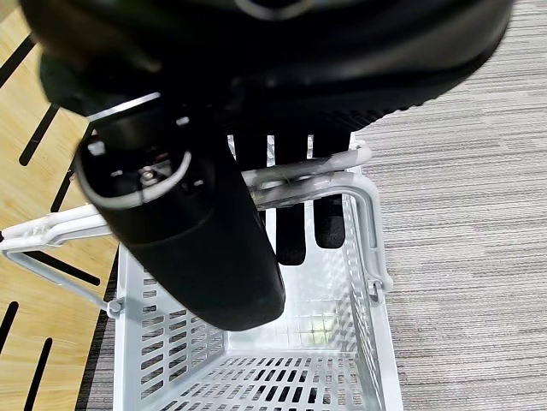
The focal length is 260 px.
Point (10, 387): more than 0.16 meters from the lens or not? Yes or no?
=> Yes
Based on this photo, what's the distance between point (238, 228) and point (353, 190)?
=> Roughly 5.2 centimeters.
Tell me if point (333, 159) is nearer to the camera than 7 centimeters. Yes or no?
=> No
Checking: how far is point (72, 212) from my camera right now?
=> It's 14.0 centimeters away.
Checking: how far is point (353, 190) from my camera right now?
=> 9.9 centimeters, roughly.
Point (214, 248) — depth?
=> I'd say 6.6 centimeters.
